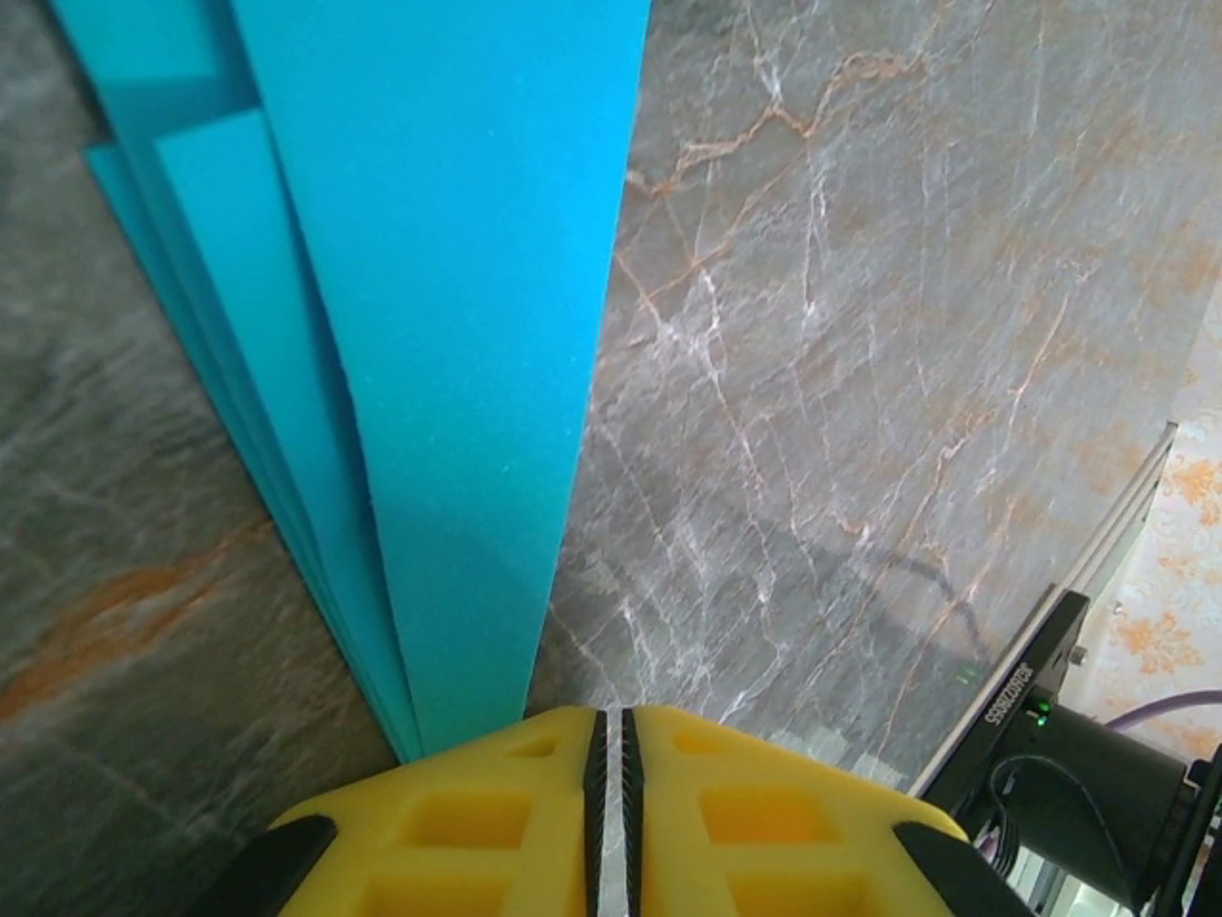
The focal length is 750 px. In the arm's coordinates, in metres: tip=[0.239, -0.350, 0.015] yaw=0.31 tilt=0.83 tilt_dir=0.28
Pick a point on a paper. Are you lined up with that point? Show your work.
Paper: at (442, 289)
Spot straight below the gripper: (586, 720)
Error right in the picture ≈ -0.016 m
Error up in the picture ≈ 0.060 m
Picture right, in the arm's axes = (cos(yaw), sin(yaw)) = (cos(0.31), sin(0.31)) = (0.952, 0.305)
Picture up, in the arm's axes = (-sin(yaw), cos(yaw)) = (-0.305, 0.952)
Move = error right · picture right + error up · picture up = -0.016 · (0.952, 0.305) + 0.060 · (-0.305, 0.952) = (-0.034, 0.052) m
Goal = tip + move = (0.239, -0.350) + (-0.034, 0.052) = (0.205, -0.298) m
Distance to move = √((-0.034)² + 0.052²) = 0.062 m
Lined up (within 0.02 m)? 0.062 ≥ 0.02, so no
